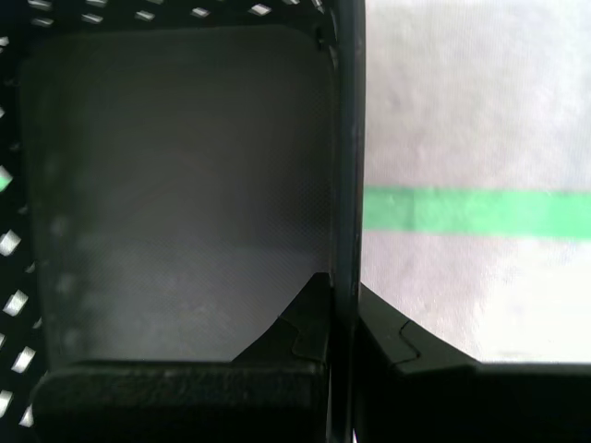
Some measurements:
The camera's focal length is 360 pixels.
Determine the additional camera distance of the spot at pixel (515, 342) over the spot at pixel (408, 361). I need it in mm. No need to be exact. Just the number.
72
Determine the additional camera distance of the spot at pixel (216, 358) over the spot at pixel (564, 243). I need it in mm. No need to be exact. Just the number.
26
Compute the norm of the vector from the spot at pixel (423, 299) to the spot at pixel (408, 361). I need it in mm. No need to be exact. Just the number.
80
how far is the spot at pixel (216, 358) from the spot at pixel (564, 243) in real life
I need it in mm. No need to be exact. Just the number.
138
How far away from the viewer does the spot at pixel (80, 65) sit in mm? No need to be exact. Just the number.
136
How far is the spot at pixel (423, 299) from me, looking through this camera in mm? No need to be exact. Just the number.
132
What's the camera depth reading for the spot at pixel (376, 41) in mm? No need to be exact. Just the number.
123
